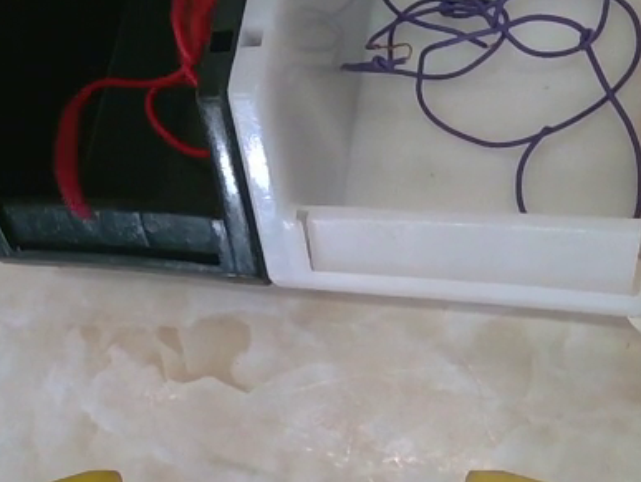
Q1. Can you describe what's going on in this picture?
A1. Two open plastic bins, one black and one white, sit side by side on a beige marbled surface. Red cord hangs in the black bin, and tangled purple cord lies in the white one. Two yellow tips, probably the gripper's fingers, poke in at the bottom edge.

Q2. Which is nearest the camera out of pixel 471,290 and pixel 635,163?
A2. pixel 471,290

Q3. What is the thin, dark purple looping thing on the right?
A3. It looks like a tangled length of purple cord or wire.

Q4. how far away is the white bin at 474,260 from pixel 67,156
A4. approx. 17.4 cm

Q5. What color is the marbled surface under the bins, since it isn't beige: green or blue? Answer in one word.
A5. Beige.

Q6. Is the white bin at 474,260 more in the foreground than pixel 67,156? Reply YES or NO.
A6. YES

